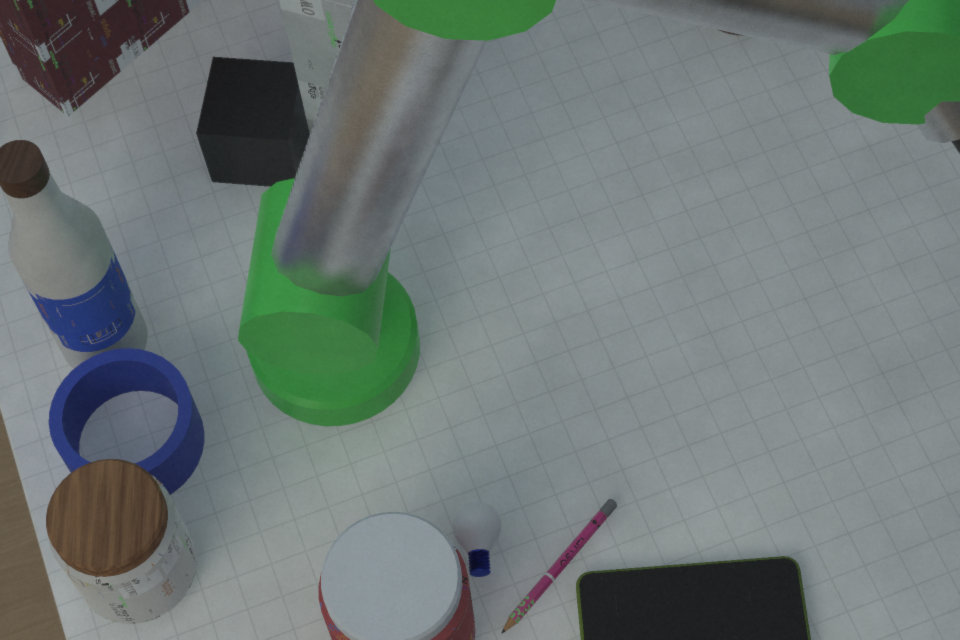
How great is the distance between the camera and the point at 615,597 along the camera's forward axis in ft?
3.92

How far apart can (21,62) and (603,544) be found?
0.55 m

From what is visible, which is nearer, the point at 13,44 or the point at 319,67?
the point at 319,67

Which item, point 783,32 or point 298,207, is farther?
point 298,207

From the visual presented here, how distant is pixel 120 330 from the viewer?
4.102 feet

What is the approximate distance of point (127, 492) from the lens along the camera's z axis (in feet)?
3.75

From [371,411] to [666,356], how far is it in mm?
203

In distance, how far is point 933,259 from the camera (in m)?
1.30

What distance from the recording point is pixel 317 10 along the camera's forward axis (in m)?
1.19

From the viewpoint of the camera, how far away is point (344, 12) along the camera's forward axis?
3.866ft

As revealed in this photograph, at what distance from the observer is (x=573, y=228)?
1327mm

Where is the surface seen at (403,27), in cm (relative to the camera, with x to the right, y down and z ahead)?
(-3.6, -13.9, 89.5)

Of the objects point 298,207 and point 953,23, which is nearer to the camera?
point 953,23

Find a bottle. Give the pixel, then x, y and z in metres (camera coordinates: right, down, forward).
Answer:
[66,261], at (-0.254, -0.036, 1.159)

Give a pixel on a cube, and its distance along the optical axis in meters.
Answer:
[252,122], 1.302 meters

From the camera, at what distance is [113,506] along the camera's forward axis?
1.14 metres

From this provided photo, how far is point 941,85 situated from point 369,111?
31.1 cm

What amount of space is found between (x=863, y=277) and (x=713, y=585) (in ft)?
0.83

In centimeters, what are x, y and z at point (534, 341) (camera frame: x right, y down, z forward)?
(3.7, 1.5, 128.8)
